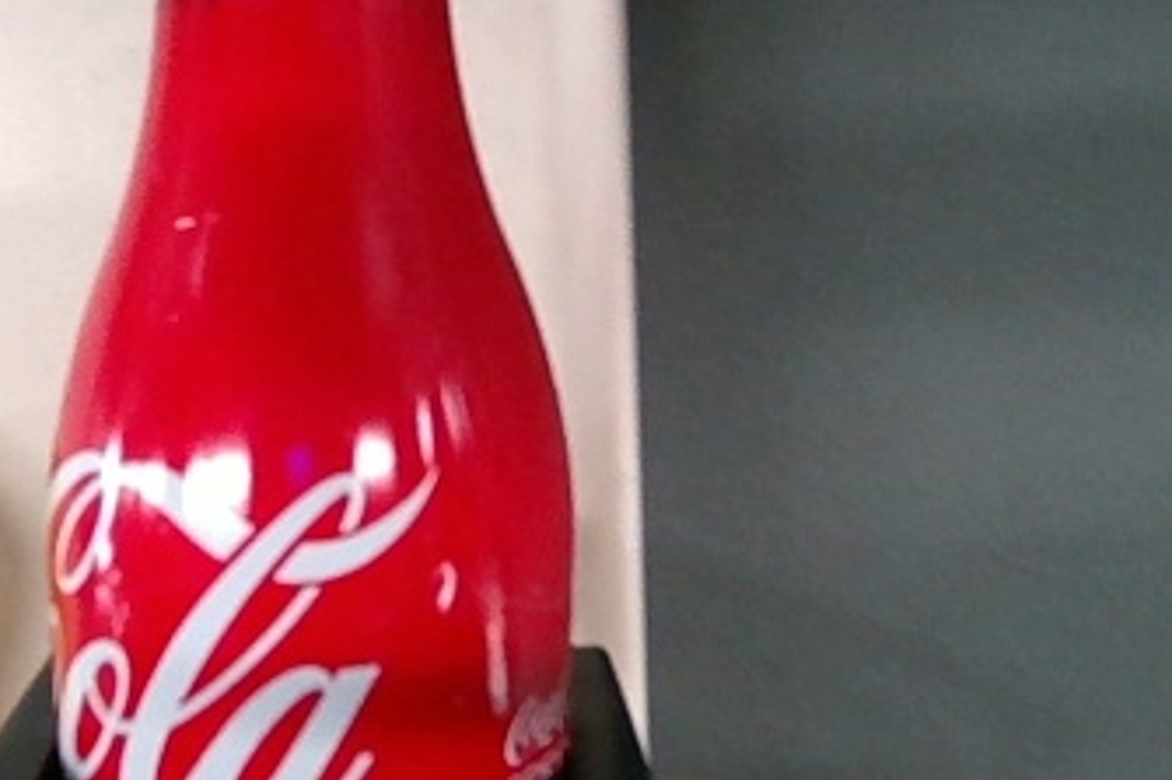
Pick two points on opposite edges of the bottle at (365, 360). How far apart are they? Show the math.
Actual span ≈ 4.3 cm
Opposite edges: (75, 360), (547, 360)
Span in the image = 547 − 75 = 472 px
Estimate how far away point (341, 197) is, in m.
0.113
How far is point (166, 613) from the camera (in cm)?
11.1
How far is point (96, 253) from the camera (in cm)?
21.9
